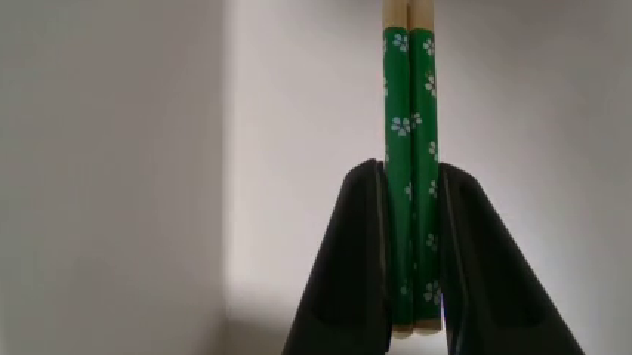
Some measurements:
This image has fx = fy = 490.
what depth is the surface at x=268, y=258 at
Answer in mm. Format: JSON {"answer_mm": 276}
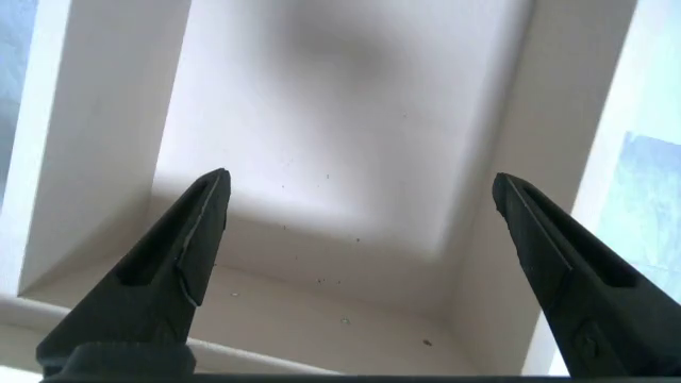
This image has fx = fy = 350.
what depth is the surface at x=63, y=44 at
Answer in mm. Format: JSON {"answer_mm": 203}
